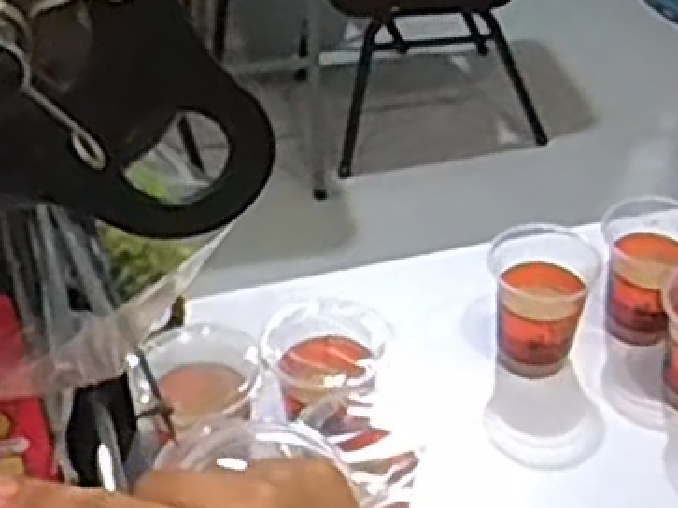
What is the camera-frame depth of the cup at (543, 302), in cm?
93.6
